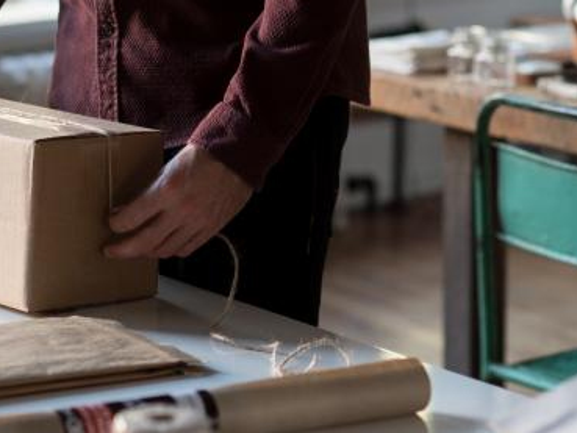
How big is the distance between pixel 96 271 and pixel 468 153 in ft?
4.81

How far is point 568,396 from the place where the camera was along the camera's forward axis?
4.24 feet

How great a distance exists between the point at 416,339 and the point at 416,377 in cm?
277

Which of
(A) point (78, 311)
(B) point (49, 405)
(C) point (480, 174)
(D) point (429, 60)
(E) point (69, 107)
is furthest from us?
(D) point (429, 60)

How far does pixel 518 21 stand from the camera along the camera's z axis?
5196 mm

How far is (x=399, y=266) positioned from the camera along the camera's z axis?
4.78 m

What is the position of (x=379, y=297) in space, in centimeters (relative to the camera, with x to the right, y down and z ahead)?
(20, 18, 449)

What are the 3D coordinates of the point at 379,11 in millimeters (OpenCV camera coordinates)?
(225, -508, 5062)

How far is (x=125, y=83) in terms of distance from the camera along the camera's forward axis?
1943 millimetres

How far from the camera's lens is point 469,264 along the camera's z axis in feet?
10.2

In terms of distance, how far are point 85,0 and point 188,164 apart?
40cm

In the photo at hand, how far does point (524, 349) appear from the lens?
13.5 feet

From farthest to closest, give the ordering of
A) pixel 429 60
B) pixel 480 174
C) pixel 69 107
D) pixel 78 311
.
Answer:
pixel 429 60
pixel 480 174
pixel 69 107
pixel 78 311

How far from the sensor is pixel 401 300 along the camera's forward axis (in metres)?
4.47

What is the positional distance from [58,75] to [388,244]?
9.56 feet

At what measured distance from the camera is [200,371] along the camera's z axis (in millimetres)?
1494

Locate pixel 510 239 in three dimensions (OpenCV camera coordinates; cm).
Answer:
(28, 3, 262)

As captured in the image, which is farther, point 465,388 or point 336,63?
point 336,63

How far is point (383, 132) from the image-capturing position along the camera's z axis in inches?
207

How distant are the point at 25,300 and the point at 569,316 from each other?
2.89 metres

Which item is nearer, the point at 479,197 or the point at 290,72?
the point at 290,72

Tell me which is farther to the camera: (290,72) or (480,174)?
(480,174)

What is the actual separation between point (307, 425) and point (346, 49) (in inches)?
24.4
